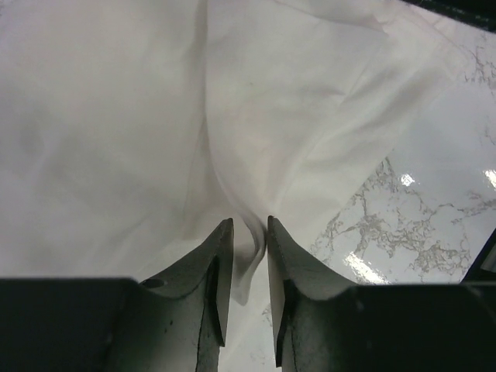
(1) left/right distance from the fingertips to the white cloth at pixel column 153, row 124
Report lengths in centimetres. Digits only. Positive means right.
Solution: -5.6
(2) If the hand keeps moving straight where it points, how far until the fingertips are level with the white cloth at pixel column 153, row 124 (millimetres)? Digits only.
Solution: 61
